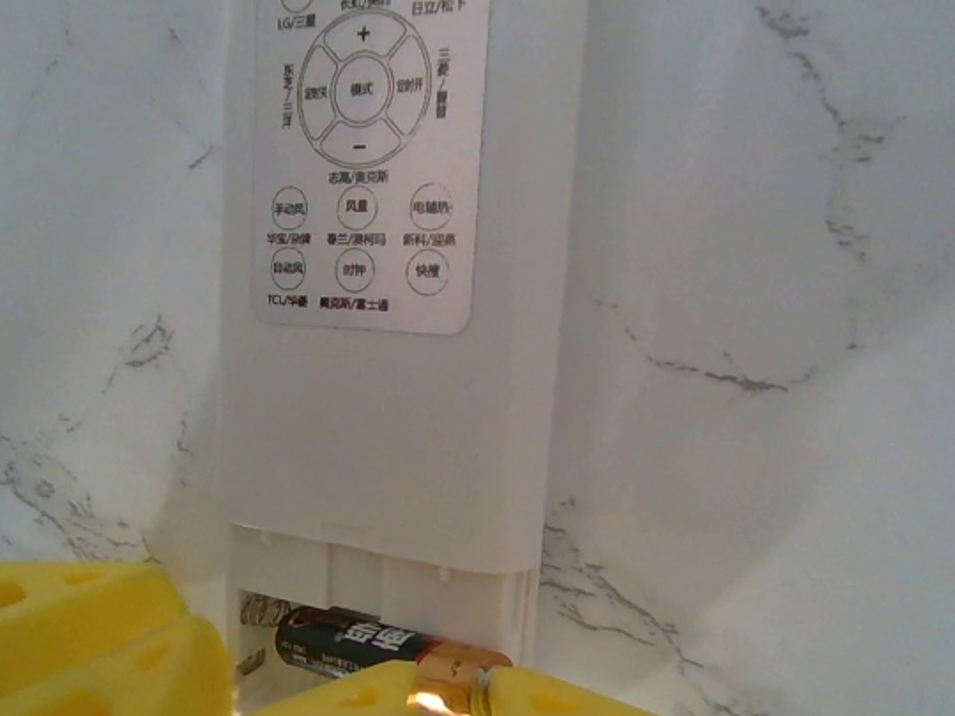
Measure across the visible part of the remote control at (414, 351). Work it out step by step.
Actual size ≈ 5.2 cm
Opposite edges: (220, 346), (558, 355)
Apparent size = √((558 − 220)² + (355 − 346)²) = 338 px
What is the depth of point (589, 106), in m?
0.101
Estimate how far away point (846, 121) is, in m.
0.089
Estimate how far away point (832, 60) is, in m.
0.089
